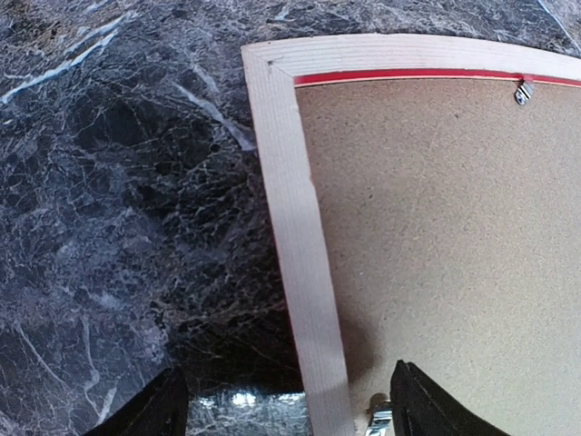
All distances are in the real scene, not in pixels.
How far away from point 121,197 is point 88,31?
8.8 centimetres

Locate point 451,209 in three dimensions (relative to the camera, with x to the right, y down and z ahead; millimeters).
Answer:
(69, -4, 114)

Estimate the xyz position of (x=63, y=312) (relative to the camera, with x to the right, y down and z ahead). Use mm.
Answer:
(-95, 40, 108)

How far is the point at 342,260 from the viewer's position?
0.112 m

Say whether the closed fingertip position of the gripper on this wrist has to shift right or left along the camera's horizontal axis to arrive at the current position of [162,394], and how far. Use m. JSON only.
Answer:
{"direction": "left", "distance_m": 0.036}

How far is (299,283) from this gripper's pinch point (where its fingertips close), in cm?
3.5

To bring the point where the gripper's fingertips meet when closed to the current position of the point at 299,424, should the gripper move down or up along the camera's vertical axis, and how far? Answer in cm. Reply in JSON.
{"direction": "down", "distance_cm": 3.4}

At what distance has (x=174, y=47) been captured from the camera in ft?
0.376

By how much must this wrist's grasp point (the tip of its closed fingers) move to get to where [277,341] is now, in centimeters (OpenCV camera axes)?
(-0.4, -0.7, 2.2)

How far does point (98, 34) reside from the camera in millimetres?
112

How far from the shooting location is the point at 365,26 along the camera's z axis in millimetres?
121

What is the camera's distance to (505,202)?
11.6cm

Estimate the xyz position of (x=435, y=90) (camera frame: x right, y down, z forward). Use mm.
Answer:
(66, -56, 116)

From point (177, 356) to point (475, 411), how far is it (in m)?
0.142

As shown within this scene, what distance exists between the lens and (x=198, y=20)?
0.116 m

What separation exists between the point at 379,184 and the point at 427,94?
4.7 cm

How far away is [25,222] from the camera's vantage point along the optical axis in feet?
0.353

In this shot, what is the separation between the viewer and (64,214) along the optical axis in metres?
0.109

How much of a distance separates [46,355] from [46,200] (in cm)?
7.2

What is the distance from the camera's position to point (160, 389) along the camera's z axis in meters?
0.075

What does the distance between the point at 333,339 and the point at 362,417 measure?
1.68 inches

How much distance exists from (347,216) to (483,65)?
9.9cm
